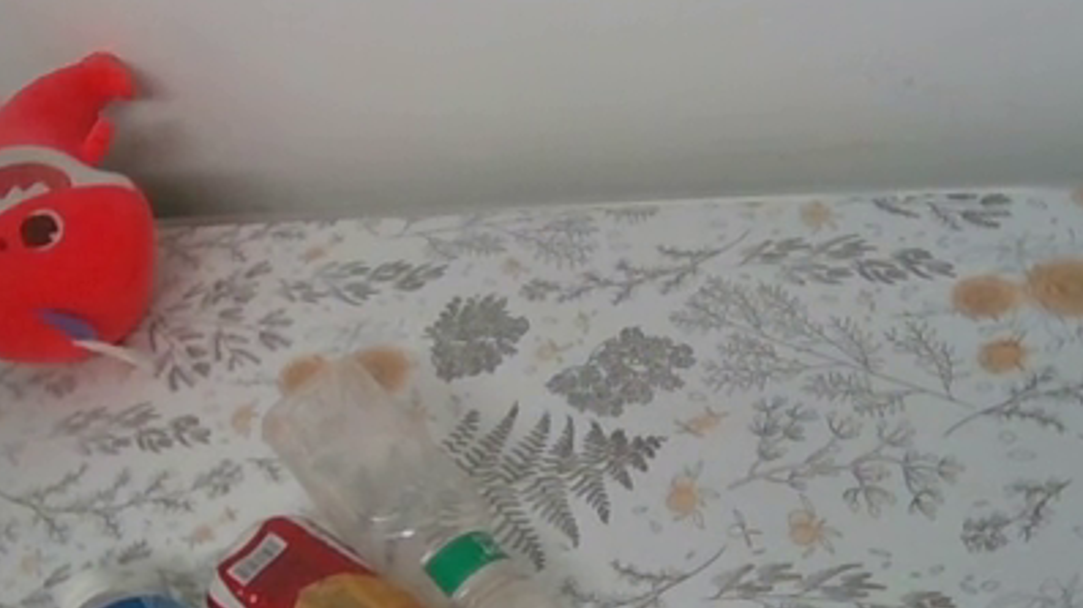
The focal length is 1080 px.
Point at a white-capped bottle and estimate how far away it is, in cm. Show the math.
Position in the image: (386, 486)
Opposite edges: (369, 560), (468, 479)
Apparent size = √((468 - 369)² + (560 - 479)²) = 128 px
Physical size ≈ 5.6 cm
Depth = focal length · physical size / apparent size = 1080 · 5.6 / 128 = 47.2 cm
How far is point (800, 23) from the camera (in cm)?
57.8
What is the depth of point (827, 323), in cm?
54.1
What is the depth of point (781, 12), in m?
0.575
